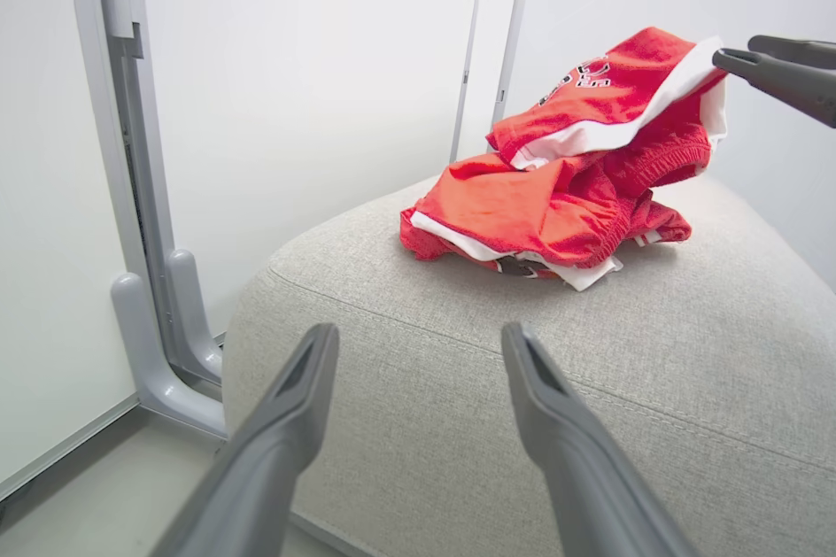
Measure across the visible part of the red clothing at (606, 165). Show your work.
Real span: about 24.7 cm
Endpoints: (432, 260), (724, 101)
Span in the image = sqrt((724 - 432)^2 + (260 - 101)^2) = 332 px
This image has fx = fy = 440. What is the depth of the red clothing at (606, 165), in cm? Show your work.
Distance from the camera = focal length * real span / span in the image = 440 * 24.7 / 332 = 32.7 cm
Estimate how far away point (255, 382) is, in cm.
35.1
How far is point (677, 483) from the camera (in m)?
0.24
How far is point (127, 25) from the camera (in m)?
0.42
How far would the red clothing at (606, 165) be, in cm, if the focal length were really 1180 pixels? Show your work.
Distance from the camera = focal length * real span / span in the image = 1180 * 24.7 / 332 = 87.8 cm
